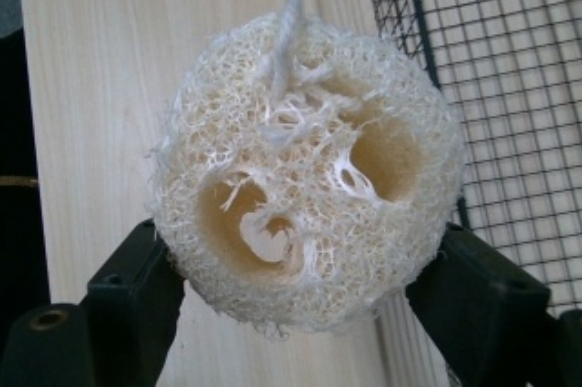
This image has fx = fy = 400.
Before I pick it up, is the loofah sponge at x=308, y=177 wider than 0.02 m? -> Yes
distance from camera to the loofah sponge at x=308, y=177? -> Looks like 73 mm.
